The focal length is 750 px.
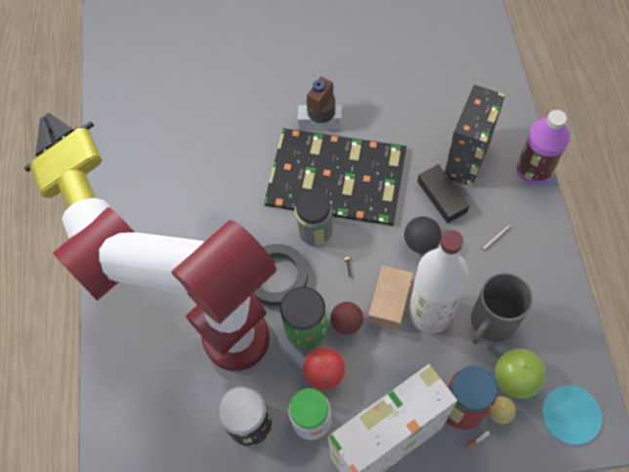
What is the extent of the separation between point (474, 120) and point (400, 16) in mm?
414

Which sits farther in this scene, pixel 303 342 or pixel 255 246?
pixel 303 342

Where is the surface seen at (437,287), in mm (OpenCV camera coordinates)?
(183, 77, 1115)

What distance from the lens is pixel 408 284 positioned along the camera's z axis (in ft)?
4.224

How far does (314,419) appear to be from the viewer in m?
1.143

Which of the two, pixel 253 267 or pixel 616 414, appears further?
pixel 616 414

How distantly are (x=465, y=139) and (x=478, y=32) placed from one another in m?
0.387

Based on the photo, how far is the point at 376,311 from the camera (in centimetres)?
127.0

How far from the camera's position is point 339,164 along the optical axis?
1.423 meters

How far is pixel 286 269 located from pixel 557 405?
513mm

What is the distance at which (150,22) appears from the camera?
1608mm

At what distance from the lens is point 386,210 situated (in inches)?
54.23

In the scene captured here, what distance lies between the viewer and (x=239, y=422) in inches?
44.54

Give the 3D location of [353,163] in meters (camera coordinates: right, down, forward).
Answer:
(0.073, -0.137, 1.423)

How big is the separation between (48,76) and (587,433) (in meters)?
1.914

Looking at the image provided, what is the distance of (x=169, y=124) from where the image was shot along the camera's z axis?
58.88 inches

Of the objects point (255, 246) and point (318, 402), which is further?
point (318, 402)
